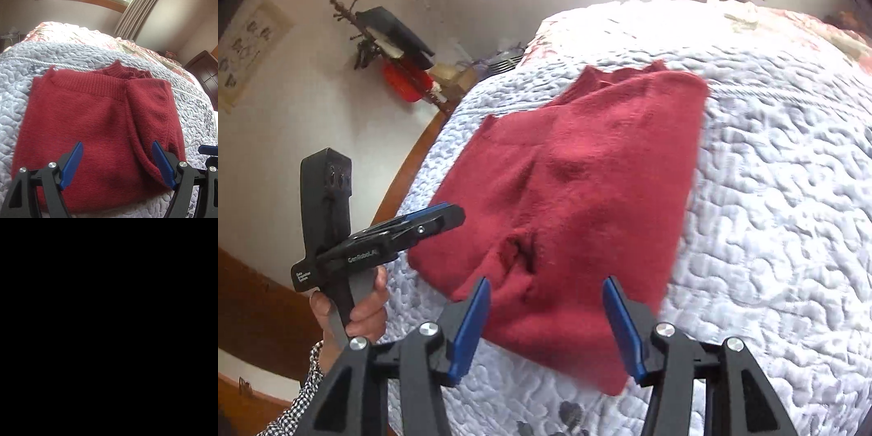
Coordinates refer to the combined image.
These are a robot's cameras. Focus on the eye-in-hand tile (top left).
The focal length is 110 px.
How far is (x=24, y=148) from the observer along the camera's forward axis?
0.117m

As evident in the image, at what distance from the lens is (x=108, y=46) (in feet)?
2.961

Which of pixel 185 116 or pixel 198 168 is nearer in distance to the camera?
pixel 198 168

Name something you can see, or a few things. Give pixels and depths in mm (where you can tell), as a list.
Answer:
- floral pink cover [84,36]: 856 mm
- dark red knit sweater [88,126]: 197 mm
- pale grey quilted bedspread [3,97]
- dark wooden cabinet [215,82]

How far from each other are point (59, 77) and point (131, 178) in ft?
0.812

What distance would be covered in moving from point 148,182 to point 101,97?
192 mm

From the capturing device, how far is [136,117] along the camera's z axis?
200 mm

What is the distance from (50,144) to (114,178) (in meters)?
0.114

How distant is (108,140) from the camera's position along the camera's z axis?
19.1 cm

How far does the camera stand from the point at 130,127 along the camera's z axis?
7.99 inches

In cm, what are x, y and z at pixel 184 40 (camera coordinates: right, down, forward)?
(134.6, -128.0, 144.1)

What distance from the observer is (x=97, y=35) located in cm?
94.1

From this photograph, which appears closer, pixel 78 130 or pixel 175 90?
pixel 78 130

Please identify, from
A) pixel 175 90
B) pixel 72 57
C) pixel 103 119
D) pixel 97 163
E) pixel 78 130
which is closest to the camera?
pixel 97 163

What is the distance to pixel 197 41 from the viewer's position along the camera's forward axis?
48.07 inches

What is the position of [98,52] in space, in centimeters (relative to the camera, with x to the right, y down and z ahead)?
(-3.6, -18.3, 33.2)

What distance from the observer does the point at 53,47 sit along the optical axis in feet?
0.933

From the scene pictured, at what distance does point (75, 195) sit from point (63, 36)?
3.425 ft
